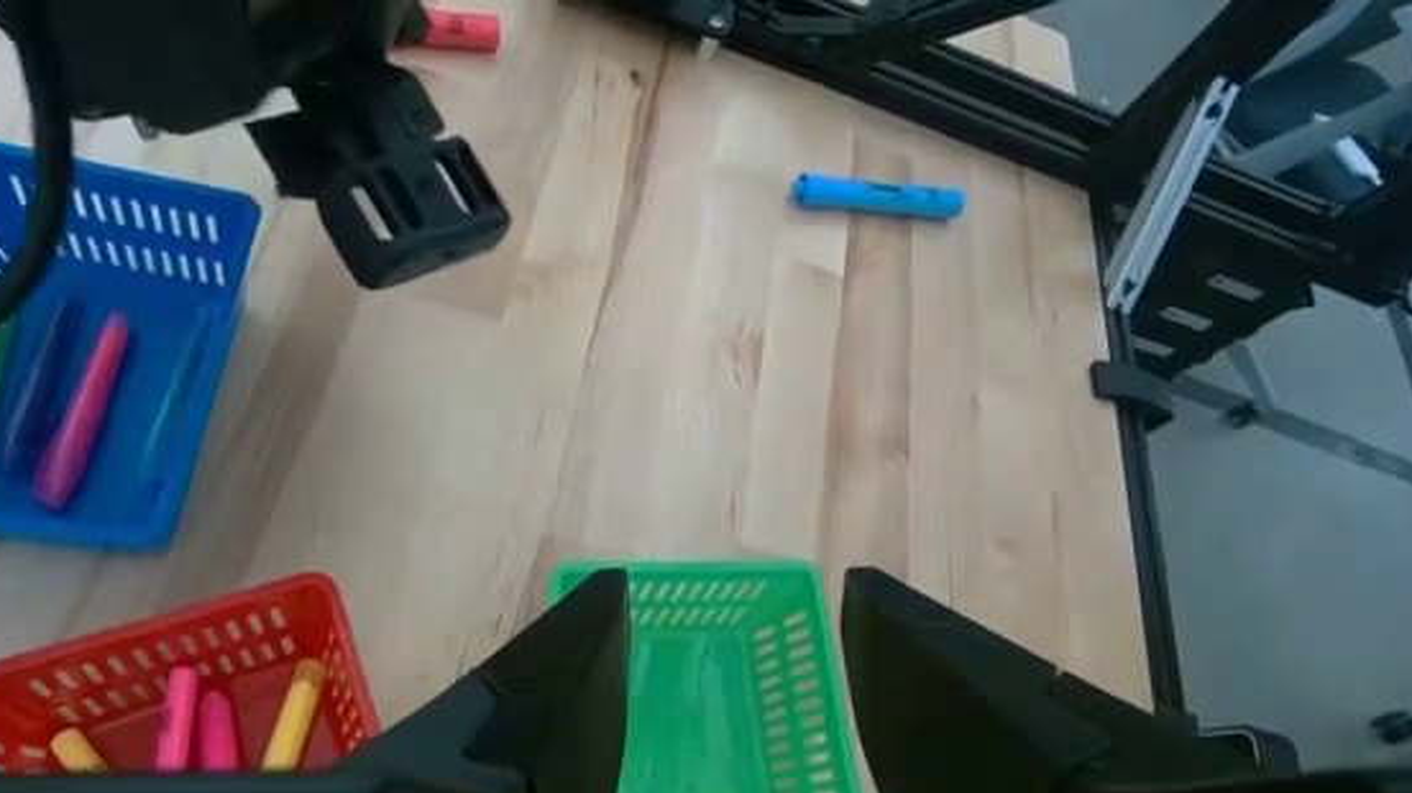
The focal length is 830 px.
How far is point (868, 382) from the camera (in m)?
0.473
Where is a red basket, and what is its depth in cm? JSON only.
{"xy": [88, 681], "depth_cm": 26.8}
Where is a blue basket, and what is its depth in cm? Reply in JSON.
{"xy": [162, 231], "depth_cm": 34.6}
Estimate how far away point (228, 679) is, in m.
0.305
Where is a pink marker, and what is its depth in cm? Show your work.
Position in the image: (72, 446)
Opposite edges: (47, 505), (123, 315)
Apparent span = √((123 - 47)² + (505 - 315)²) = 205 px
True span ≈ 8.6 cm
Depth = focal length · true span / apparent span = 830 · 8.6 / 205 = 34.8 cm
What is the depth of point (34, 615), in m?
0.301
